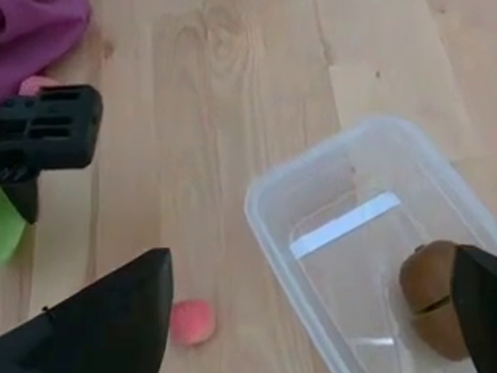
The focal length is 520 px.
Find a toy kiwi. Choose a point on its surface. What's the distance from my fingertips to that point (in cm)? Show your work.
Where the fingertips would meet: at (310, 268), depth ≈ 10.9 cm
Toy kiwi: at (426, 270), depth ≈ 29.1 cm
Ahead = object depth - fingertip depth = 29.1 - 10.9 = 18.2 cm
Right of the fingertips ≈ 8.3 cm
Down from the fingertips ≈ 3.2 cm
Total distance = √(ahead² + right² + down²) = √(18.2² + 8.3² + 3.2²) = 20.3 cm
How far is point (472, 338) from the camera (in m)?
0.096
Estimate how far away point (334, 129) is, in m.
0.386
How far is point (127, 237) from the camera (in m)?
0.366
